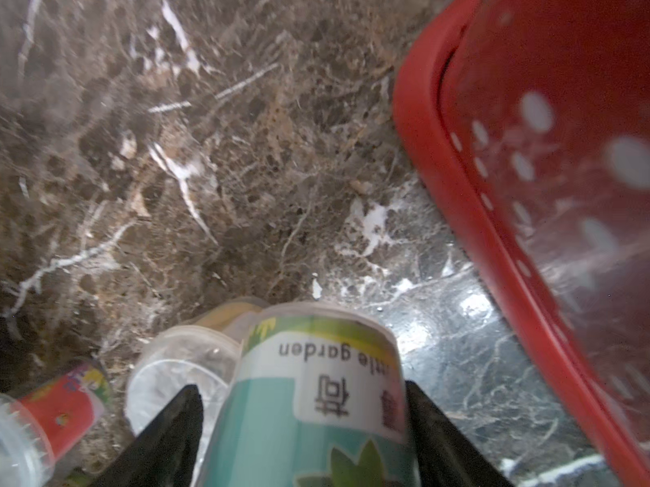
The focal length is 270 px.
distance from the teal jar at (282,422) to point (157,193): 16.0 cm
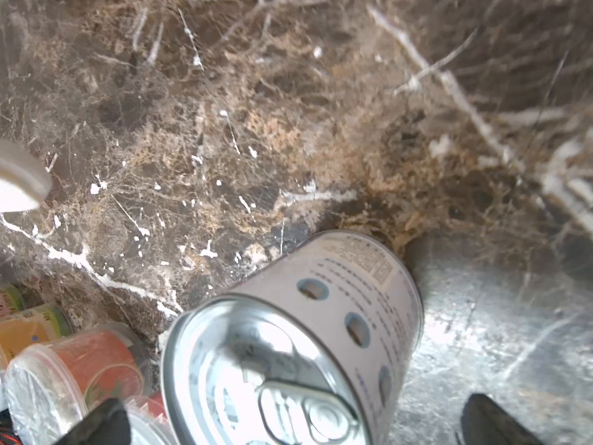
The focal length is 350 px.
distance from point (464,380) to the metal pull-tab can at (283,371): 10.0 cm
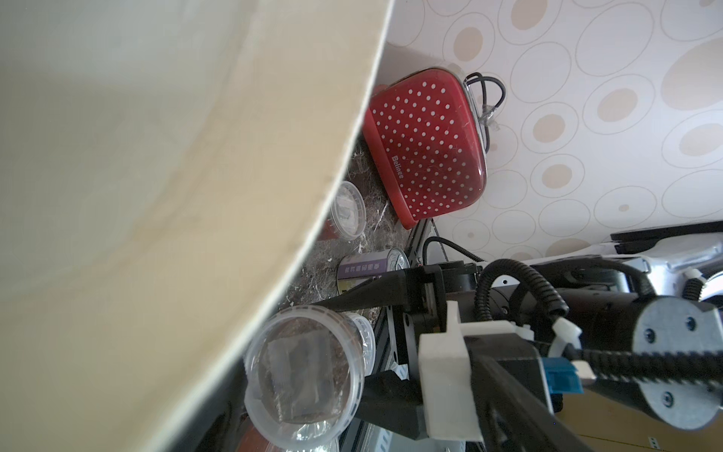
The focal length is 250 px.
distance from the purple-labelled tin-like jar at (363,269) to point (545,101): 54.3 cm
